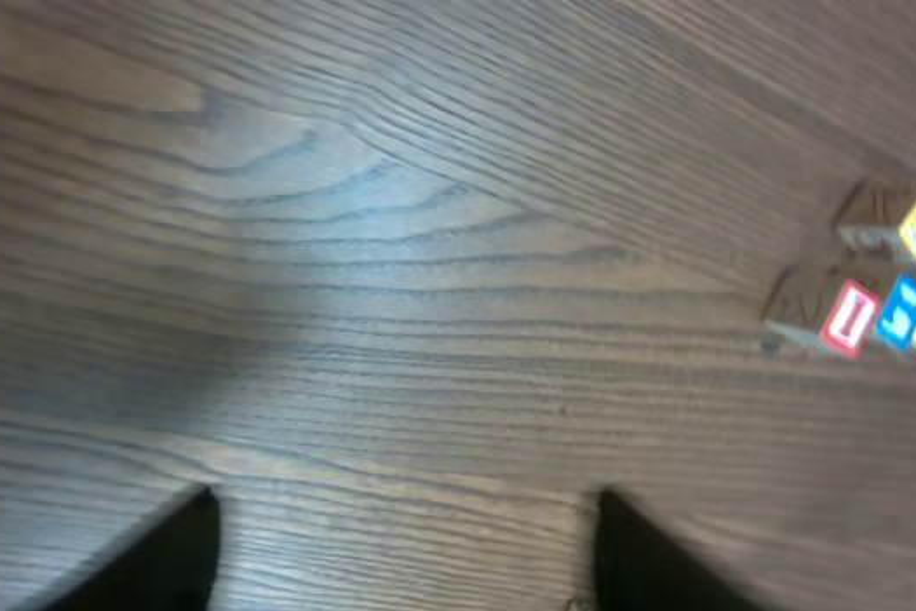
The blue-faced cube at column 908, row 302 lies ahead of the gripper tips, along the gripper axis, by 18 centimetres.
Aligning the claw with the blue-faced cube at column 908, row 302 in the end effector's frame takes 25 centimetres to the right and 4 centimetres down.
